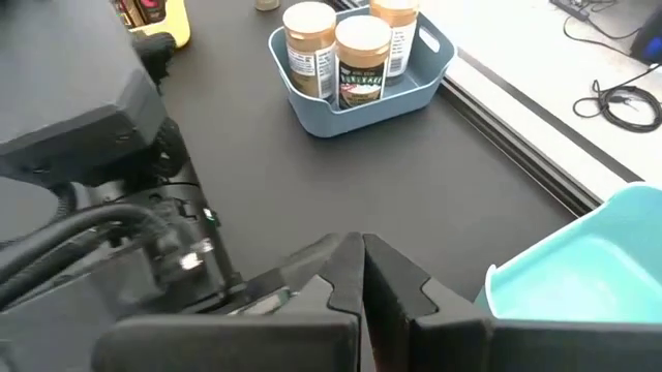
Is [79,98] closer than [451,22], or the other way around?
[79,98]

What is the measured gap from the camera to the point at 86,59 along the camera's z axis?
0.11m

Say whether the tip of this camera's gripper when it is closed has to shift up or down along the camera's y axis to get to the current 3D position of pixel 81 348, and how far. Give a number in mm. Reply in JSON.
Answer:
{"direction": "down", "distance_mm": 36}

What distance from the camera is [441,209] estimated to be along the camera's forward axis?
36.3 centimetres

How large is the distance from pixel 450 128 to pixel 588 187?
6.36 inches

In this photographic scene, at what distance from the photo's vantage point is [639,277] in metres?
0.31

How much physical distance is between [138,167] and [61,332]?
3.08 inches

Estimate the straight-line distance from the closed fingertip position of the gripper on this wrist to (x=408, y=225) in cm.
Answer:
25.3

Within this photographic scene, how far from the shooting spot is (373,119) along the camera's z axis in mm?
414

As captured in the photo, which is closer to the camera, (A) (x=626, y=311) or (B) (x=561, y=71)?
(A) (x=626, y=311)

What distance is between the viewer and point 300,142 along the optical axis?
1.370 feet

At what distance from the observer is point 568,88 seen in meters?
1.74

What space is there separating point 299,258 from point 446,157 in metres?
0.29

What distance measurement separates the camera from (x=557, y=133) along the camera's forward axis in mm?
1573

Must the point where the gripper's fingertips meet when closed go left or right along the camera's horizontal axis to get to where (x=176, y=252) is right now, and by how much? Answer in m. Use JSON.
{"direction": "left", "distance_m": 0.071}

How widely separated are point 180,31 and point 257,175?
11.26 inches

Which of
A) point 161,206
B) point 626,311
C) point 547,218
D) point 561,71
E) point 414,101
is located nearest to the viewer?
point 161,206

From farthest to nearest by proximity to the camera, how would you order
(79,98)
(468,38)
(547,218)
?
1. (468,38)
2. (547,218)
3. (79,98)

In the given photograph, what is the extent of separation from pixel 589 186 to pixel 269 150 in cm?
36.0

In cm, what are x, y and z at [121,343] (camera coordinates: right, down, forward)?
(-2.2, 1.6, 3.4)

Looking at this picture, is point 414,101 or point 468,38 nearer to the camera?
point 414,101

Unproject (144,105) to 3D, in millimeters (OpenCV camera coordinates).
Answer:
(-70, -30, 123)

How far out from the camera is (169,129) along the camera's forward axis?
16.9 cm

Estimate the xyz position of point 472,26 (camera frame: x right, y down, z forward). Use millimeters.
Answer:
(876, -1010, 2083)

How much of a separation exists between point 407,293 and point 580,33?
263.9cm

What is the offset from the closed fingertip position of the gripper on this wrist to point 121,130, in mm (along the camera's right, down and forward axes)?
(-84, -38, 6)

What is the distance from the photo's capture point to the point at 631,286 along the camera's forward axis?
30.8cm
